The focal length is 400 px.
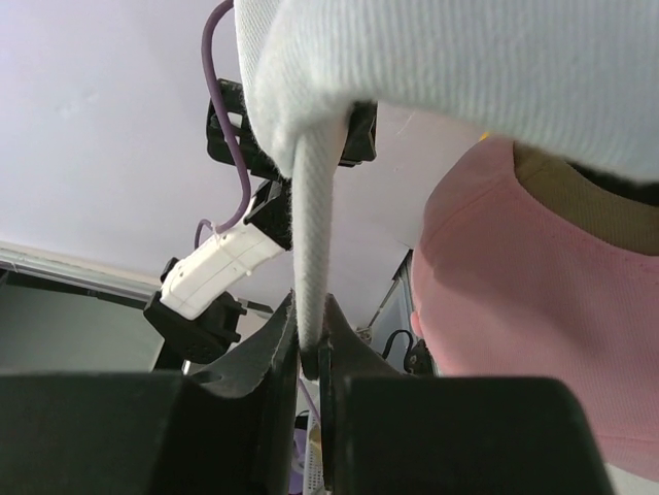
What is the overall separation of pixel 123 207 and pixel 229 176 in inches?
9.79

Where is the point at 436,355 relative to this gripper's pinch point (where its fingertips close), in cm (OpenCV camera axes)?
(5.9, 3.4, 5.1)

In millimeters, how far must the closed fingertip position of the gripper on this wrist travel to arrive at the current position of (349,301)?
870

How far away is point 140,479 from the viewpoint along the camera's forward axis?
0.029 m

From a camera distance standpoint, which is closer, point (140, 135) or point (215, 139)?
point (215, 139)

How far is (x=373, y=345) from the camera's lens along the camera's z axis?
0.988 meters

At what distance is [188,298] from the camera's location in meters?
0.494

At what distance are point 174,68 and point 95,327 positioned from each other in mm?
2770

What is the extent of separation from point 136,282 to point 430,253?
3.023 feet

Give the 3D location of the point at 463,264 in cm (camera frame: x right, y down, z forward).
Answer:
(5.8, 0.5, 17.3)

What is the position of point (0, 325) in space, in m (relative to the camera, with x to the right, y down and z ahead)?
(-2.302, 0.500, 2.787)

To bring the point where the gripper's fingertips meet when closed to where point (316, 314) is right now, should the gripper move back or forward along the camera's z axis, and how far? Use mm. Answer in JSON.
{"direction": "back", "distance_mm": 55}

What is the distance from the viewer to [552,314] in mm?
147

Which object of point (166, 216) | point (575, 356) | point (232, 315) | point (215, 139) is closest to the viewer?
point (575, 356)

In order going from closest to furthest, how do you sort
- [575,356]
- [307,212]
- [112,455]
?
[112,455]
[307,212]
[575,356]

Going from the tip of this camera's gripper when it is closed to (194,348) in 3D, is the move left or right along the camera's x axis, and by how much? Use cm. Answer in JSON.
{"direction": "left", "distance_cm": 17.5}

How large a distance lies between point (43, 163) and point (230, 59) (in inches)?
17.35

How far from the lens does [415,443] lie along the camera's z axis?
0.099 ft

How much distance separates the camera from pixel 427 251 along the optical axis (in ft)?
0.638

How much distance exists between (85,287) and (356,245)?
0.648m

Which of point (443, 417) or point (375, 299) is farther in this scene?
point (375, 299)

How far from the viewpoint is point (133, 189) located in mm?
795

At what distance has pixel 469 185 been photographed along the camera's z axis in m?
0.184

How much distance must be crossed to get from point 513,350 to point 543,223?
0.165ft

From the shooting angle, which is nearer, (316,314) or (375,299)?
(316,314)

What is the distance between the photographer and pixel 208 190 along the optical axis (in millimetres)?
789

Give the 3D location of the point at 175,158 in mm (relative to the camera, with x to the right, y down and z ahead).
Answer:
(-286, -177, 745)
